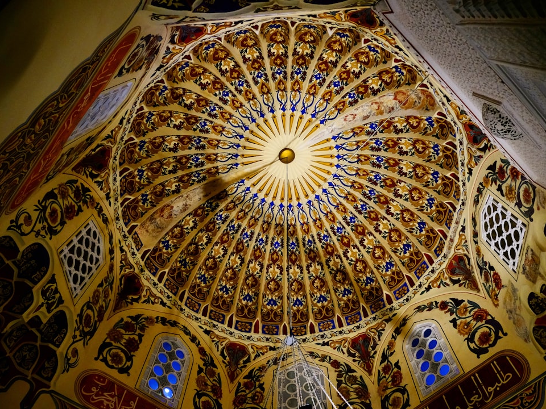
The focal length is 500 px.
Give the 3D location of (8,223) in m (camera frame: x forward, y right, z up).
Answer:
(7.06, -3.72, -0.27)

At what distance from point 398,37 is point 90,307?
6.61 m

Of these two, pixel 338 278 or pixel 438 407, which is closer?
pixel 438 407

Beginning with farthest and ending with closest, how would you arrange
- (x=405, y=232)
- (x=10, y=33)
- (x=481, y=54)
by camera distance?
(x=405, y=232) > (x=481, y=54) > (x=10, y=33)

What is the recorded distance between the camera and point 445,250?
9752mm

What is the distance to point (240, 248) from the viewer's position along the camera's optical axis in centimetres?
1137

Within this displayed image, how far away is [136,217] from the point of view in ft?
32.4

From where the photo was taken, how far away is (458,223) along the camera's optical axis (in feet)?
31.0

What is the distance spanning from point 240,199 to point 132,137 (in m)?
2.93

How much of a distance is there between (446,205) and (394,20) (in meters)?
5.11

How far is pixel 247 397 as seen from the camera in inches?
403

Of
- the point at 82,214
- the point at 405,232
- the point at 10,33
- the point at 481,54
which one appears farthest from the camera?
the point at 405,232

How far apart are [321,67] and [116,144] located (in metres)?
4.09

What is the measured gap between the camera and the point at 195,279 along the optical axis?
10.9 m

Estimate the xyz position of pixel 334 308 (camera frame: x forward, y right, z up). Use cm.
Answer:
(1119, 140, -236)

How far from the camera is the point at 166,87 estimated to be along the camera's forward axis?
9170mm

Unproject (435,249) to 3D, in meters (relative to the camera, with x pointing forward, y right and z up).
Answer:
(9.97, 3.30, -0.91)

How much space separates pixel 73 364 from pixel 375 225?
6.56 meters

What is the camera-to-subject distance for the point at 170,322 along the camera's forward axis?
397 inches

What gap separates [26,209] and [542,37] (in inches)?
272

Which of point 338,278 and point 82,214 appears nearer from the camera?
point 82,214

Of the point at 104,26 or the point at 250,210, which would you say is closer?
the point at 104,26

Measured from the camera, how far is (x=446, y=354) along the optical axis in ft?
30.5
